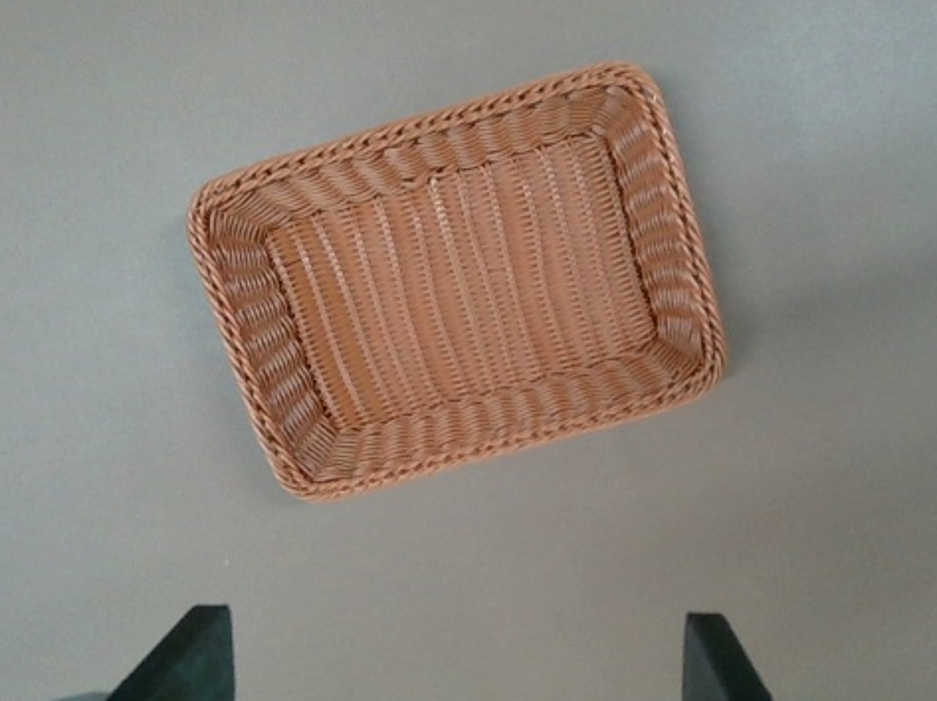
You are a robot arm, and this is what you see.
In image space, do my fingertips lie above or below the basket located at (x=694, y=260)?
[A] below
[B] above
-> A
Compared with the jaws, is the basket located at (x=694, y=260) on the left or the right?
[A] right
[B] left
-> A
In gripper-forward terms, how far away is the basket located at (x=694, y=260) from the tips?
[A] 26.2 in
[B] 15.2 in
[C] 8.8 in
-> B
